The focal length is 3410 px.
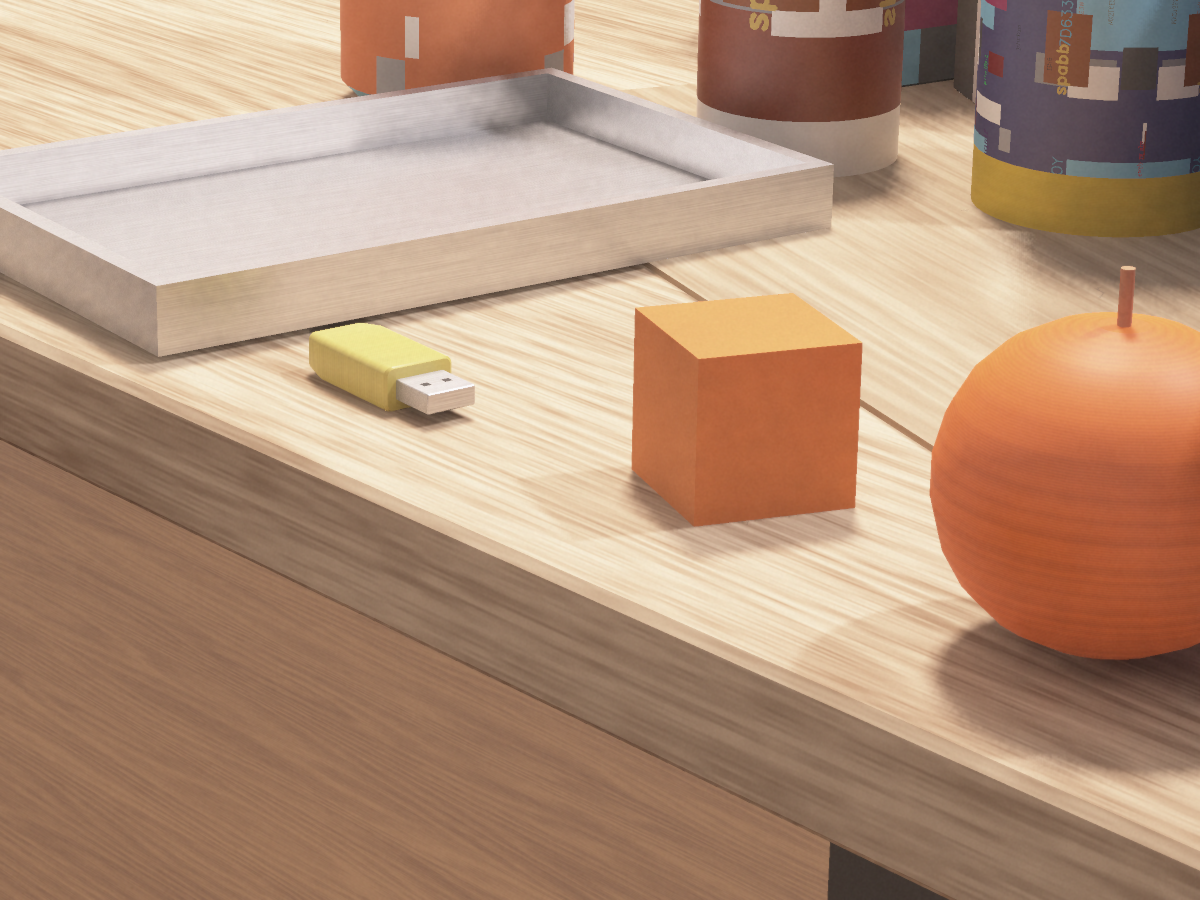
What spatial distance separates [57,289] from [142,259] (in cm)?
3.0

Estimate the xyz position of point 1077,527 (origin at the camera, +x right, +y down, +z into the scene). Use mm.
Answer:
(79, 13, 562)

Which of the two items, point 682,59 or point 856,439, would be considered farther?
point 682,59

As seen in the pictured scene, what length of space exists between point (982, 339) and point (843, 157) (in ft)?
0.457

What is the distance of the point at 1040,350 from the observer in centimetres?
57.7

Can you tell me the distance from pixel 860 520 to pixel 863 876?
3.302 feet

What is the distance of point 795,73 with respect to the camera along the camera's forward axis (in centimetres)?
88.0

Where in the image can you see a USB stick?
[387, 369]

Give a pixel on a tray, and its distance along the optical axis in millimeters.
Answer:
(380, 192), 858 millimeters

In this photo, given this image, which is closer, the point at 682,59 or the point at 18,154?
the point at 18,154

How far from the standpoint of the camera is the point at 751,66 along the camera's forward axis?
883 mm

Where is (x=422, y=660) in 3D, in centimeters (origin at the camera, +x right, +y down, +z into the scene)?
(-12.5, 14.8, 239.9)

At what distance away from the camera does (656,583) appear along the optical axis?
0.626 m

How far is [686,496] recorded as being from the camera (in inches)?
25.81

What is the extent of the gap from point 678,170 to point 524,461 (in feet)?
0.699

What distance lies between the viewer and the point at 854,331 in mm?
766

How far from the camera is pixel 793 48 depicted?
878mm

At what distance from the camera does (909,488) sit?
676 mm

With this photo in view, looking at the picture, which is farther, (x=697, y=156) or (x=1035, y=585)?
(x=697, y=156)
